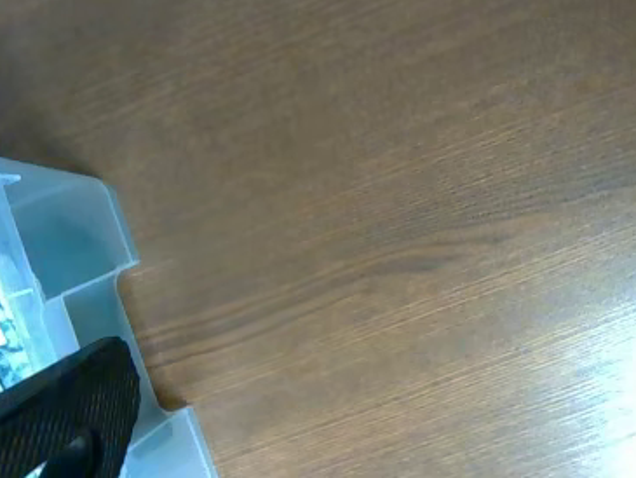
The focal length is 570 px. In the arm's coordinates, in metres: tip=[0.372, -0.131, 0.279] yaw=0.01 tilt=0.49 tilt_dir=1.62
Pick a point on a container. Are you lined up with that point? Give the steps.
Container: pixel (47, 215)
Going straight down, the gripper lands at: (416, 242)
Error right in the picture ≈ -0.193 m
Error up in the picture ≈ 0.020 m
Picture right, in the arm's axes = (cos(yaw), sin(yaw)) = (cos(0.01), sin(0.01)) = (1.000, 0.010)
Picture up, in the arm's axes = (-sin(yaw), cos(yaw)) = (-0.010, 1.000)
Move = error right * picture right + error up * picture up = -0.193 * (1.000, 0.010) + 0.020 * (-0.010, 1.000) = (-0.193, 0.018) m
Goal = tip + move = (0.372, -0.131) + (-0.193, 0.018) = (0.179, -0.113) m
Distance to move = sqrt((-0.193)^2 + 0.018^2) = 0.194 m
Lined up (within 0.02 m)? 0.194 >= 0.02, so no
